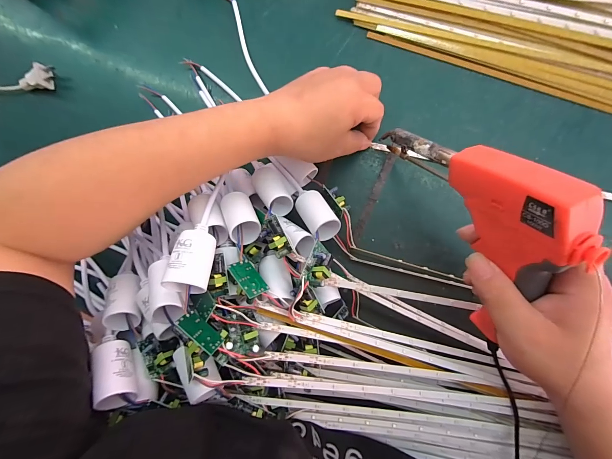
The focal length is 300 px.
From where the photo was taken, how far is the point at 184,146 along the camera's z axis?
217 millimetres

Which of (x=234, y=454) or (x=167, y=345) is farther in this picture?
(x=167, y=345)

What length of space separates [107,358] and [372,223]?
259 millimetres

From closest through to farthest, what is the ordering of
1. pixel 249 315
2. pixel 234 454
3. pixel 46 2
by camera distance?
pixel 234 454 → pixel 249 315 → pixel 46 2

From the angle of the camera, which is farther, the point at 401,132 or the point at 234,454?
the point at 401,132

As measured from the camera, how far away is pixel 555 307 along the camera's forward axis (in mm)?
182

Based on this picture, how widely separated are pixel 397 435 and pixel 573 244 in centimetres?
22.2

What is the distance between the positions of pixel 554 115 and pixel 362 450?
1.201 feet

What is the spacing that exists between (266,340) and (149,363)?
0.096 metres

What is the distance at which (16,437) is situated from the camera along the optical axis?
154 millimetres

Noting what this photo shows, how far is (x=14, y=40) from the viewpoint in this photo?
1.301 ft

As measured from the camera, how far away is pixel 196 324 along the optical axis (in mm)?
220

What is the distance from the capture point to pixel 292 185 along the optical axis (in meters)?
0.303

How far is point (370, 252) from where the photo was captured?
0.302m

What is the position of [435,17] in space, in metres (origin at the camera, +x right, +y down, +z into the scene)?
(0.134, -0.220, 0.309)

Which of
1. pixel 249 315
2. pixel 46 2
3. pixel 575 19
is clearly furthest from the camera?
pixel 46 2

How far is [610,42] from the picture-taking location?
0.914 feet

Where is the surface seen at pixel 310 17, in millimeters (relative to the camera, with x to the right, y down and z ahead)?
(5, -239, 334)

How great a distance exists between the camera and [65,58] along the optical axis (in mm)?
381

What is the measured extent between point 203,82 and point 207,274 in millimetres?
244

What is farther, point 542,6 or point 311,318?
point 542,6

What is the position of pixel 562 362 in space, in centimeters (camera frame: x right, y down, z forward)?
(15.2, 7.9, 17.7)

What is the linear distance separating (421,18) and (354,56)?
7.7cm
